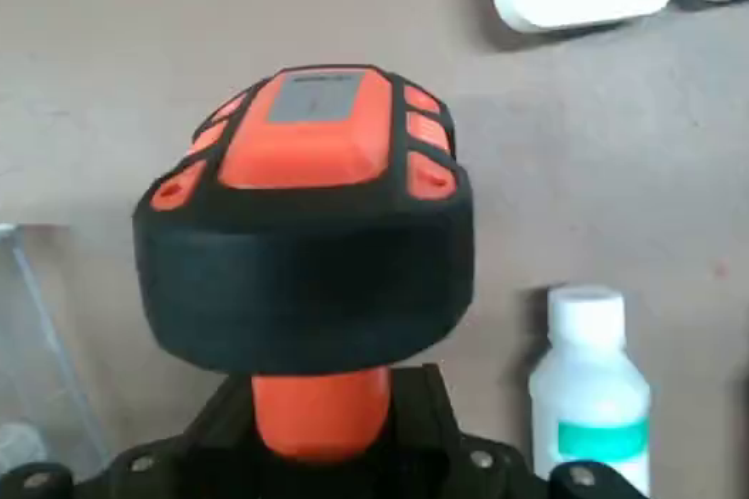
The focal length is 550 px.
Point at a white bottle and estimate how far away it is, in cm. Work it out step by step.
Location: (587, 390)
Edge pixels: (530, 388), (648, 390)
Size in pixels = √((648 - 530)² + (390 - 388)²) = 118 px
Real size ≈ 4.3 cm
Distance = focal length × real size / size in pixels = 550 × 4.3 / 118 = 20.0 cm
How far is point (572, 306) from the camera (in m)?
0.211
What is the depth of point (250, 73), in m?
0.243
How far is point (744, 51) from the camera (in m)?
0.224
